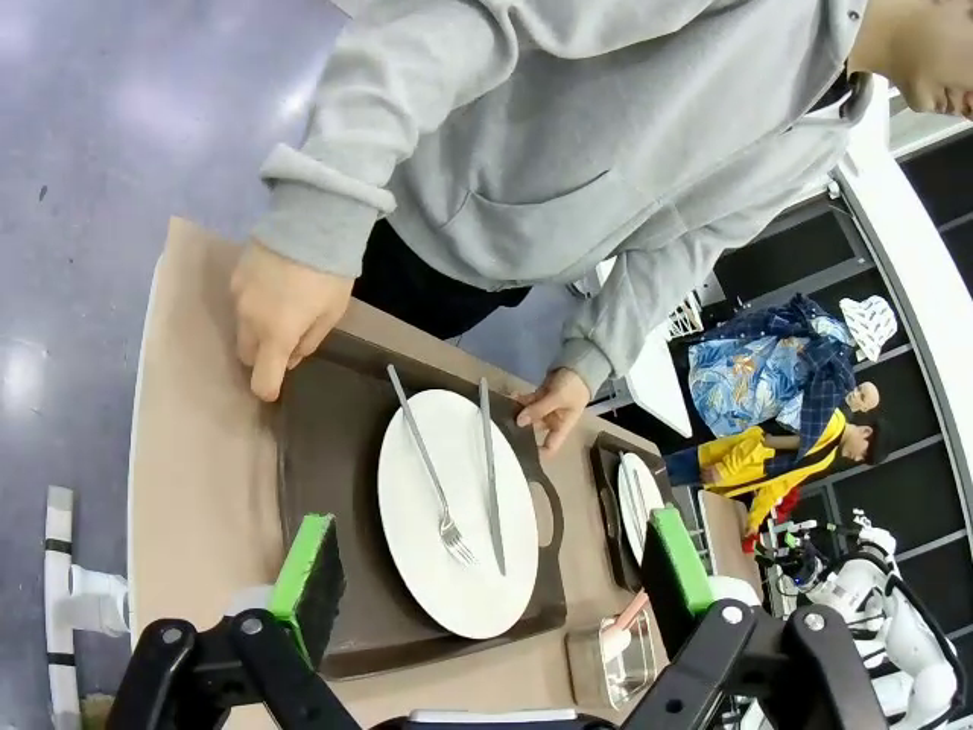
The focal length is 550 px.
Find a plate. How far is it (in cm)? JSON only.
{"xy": [475, 601], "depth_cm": 52.5}
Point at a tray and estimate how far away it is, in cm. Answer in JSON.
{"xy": [339, 403], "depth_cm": 47.8}
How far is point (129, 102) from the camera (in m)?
1.26
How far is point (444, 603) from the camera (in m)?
0.48
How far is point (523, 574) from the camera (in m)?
0.59
